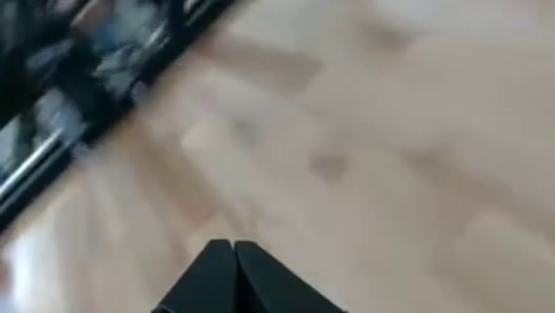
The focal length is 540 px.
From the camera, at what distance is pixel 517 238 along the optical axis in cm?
24.8

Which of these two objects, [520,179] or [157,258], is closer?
[520,179]

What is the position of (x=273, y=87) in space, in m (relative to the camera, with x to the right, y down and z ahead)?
(-0.006, -0.060, 0.485)

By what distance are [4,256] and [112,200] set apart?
202 mm

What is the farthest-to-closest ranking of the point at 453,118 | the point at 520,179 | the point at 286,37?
the point at 286,37, the point at 453,118, the point at 520,179

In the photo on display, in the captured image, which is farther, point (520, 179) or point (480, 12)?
point (480, 12)

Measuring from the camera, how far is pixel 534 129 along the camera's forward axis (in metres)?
0.284

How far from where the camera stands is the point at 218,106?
20.91 inches

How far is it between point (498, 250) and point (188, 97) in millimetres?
413

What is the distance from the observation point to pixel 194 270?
8.7 centimetres

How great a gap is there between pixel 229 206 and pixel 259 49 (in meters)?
0.223

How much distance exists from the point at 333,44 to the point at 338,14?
46mm

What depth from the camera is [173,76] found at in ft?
2.234

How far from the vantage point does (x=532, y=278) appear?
0.232 m

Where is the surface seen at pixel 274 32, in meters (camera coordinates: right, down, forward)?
(-0.005, -0.127, 0.566)

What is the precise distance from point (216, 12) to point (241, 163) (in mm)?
366

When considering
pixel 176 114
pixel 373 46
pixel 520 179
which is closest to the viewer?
pixel 520 179

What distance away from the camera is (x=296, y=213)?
34.7 centimetres

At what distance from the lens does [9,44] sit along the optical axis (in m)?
0.472

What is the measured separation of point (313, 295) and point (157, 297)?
0.316 meters

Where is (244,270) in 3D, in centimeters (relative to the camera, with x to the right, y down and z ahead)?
(-0.6, 1.9, 8.9)

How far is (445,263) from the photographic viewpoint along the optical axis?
26.0 centimetres

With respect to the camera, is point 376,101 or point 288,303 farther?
point 376,101
